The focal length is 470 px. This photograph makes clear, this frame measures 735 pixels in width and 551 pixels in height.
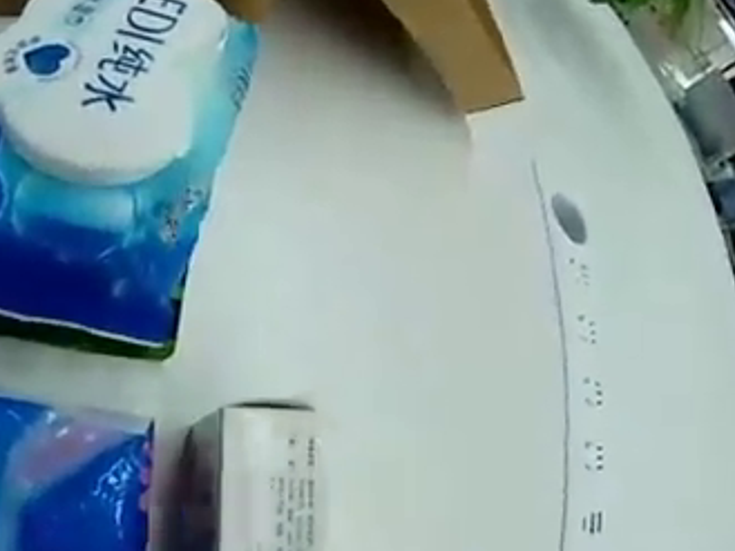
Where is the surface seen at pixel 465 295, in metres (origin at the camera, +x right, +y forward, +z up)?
(0.052, 0.247, -0.009)

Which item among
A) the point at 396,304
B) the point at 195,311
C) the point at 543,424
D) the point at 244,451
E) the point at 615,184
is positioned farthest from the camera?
the point at 615,184

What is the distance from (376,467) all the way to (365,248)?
99 mm

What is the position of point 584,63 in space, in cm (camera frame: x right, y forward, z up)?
(30.2, 54.5, 29.3)

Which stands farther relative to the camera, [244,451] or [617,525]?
[617,525]

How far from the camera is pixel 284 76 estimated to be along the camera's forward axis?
0.243m

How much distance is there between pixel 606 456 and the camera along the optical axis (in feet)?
0.904

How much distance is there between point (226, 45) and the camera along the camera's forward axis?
0.159 metres

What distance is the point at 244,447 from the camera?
4.15 inches

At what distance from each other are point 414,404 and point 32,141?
0.589ft

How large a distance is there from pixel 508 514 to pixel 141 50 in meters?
0.257

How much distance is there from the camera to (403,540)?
0.588 feet

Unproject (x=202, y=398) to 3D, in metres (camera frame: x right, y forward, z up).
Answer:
(-0.060, 0.159, -0.044)

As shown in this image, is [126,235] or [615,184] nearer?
[126,235]

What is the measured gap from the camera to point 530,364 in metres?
0.257

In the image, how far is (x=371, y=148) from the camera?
252 millimetres

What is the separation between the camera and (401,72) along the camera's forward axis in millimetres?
298

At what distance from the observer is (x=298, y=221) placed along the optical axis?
0.686ft

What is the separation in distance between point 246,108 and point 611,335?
0.287m

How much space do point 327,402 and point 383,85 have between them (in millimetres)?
199

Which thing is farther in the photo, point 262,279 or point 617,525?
point 617,525

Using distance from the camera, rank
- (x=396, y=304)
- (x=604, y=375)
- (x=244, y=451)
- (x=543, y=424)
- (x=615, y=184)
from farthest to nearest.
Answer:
(x=615, y=184), (x=604, y=375), (x=543, y=424), (x=396, y=304), (x=244, y=451)

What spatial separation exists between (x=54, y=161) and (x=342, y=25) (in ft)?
0.811
